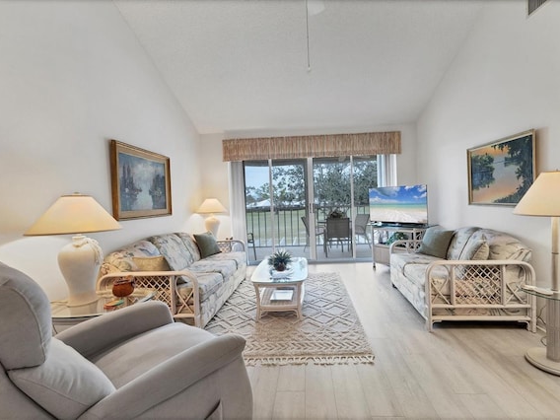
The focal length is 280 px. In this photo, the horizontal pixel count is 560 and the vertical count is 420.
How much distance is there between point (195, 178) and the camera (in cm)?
514

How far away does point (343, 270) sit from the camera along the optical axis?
465cm

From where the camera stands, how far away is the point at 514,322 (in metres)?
2.52

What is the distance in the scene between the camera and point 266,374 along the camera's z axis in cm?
206

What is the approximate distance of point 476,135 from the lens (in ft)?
11.0

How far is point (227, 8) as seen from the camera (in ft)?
10.2

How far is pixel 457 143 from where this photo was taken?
149 inches

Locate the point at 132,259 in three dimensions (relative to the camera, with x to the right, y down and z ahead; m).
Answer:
(-1.39, 0.47, 2.73)

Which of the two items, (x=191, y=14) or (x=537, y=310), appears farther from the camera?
(x=191, y=14)

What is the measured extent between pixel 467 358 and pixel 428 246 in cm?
168

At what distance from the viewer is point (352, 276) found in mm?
4306

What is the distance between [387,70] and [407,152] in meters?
1.73

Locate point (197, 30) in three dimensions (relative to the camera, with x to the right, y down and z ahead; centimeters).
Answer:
(-96, -211, 335)

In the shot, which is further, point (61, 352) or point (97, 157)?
point (97, 157)

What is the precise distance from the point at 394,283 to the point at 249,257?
297 centimetres

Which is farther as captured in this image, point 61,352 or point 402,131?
point 402,131

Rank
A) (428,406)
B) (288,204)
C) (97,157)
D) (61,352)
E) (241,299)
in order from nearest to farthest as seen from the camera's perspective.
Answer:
(61,352) < (428,406) < (97,157) < (241,299) < (288,204)

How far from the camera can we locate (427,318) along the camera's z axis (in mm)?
2522

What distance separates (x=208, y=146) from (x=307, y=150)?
187 centimetres

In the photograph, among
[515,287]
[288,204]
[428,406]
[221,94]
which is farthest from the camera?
[288,204]

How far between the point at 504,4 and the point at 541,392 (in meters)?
3.50

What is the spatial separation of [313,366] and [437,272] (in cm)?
156

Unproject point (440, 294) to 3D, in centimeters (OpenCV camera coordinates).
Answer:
(148, 78, 253)
